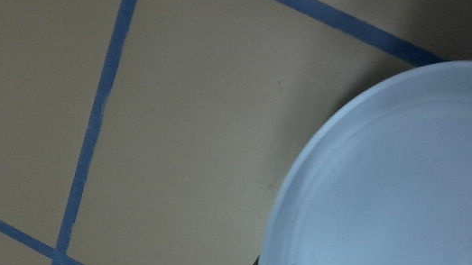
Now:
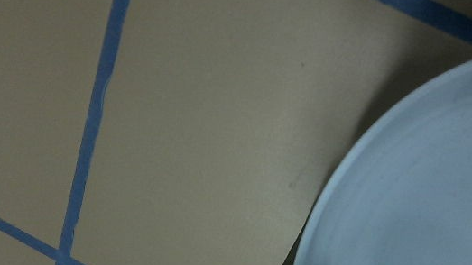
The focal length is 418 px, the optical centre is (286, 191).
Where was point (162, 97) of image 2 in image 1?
[157, 110]
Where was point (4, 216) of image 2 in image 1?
[4, 219]
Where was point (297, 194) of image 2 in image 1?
[275, 194]
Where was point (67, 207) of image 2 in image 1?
[65, 209]
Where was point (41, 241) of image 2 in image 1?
[39, 241]
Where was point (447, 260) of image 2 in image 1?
[402, 249]
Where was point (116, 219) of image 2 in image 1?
[111, 220]
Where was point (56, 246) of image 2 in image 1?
[53, 246]
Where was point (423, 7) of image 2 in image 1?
[378, 36]
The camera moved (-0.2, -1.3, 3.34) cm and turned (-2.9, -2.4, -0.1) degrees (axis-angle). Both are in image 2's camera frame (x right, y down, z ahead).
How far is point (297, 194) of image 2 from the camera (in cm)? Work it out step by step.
Same point in image 1: (275, 194)
Lens distortion: small
Without the rotation = (275, 194) rotated by (2.9, 2.4, 0.1) degrees = (293, 173)
Shift in y = 173 − 194 = -21 px
Pixels from centre = 173 − 191 = -18 px
Depth = (focal length × move down − pixels from centre × move ahead) ÷ shift = (418 × (-1.3) − (-18) × 3.34) ÷ (-21) = (-543.4 − (-60.12)) ÷ (-21) = -483.28 ÷ (-21) = 23.0 cm
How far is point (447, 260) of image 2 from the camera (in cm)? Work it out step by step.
Same point in image 1: (402, 249)
Lens distortion: small
Without the rotation = (402, 249) rotated by (2.9, 2.4, 0.1) degrees = (420, 228)
Shift in y = 228 − 260 = -32 px
Pixels from centre = 228 − 191 = 37 px
Depth = (focal length × move down − pixels from centre × move ahead) ÷ shift = (418 × (-1.3) − 37 × 3.34) ÷ (-32) = (-543.4 − 123.58) ÷ (-32) = -666.98 ÷ (-32) = 20.8 cm
